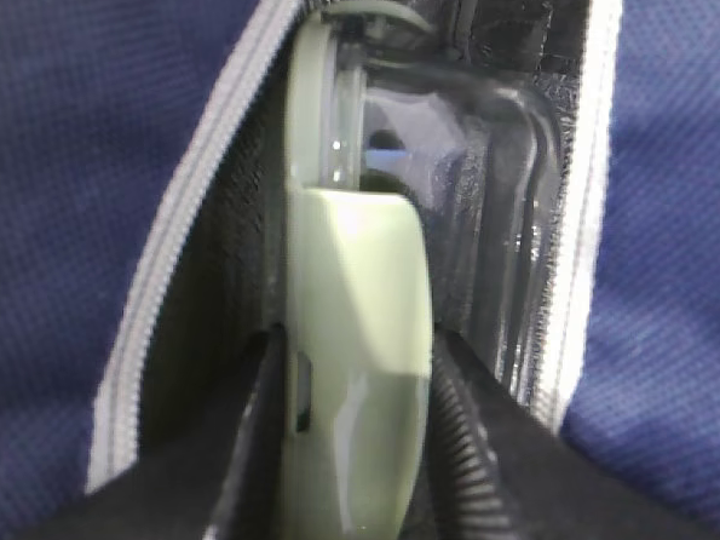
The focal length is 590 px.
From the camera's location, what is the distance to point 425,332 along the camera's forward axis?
3.74 inches

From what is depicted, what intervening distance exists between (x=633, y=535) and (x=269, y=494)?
0.055m

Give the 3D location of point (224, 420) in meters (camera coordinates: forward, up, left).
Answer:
(0.083, -0.021, 0.019)

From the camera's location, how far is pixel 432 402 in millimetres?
101

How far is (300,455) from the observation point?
0.320ft

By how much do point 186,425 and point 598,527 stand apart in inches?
2.05

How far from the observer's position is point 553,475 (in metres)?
0.071

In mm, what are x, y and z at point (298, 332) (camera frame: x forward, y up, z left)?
(96, -10, 10)

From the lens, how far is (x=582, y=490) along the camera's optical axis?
0.222 ft

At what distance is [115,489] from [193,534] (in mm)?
14

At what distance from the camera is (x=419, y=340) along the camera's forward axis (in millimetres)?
94

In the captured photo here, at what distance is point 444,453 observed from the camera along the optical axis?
9.5 cm

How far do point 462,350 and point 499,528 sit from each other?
4.2cm

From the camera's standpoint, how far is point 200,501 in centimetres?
6.5

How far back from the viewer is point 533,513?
0.063m

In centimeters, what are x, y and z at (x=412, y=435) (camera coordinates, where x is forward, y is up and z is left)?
(9.5, -2.6, -0.8)

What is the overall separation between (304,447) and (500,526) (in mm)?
40

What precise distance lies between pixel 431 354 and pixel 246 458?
39 millimetres
